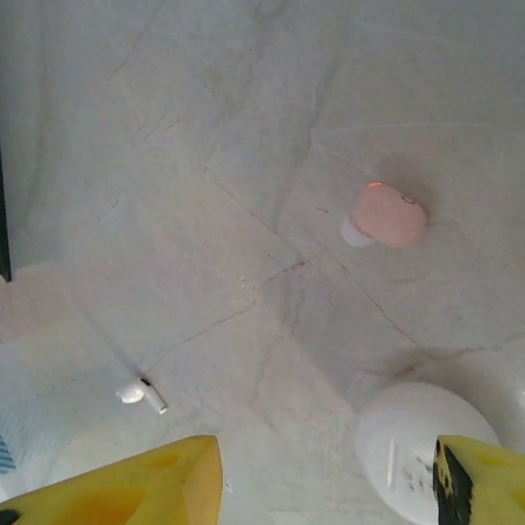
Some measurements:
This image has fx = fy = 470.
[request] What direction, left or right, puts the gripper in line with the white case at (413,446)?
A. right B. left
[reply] A.
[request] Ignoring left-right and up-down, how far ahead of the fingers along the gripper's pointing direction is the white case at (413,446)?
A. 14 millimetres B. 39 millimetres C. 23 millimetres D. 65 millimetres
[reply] B.
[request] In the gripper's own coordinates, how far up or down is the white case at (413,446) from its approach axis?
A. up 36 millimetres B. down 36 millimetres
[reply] B.
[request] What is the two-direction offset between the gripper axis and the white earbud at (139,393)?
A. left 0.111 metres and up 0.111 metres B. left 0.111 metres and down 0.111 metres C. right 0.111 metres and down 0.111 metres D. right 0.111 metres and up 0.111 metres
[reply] B.
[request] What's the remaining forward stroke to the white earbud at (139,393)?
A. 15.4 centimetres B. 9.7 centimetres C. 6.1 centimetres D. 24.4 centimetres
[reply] A.
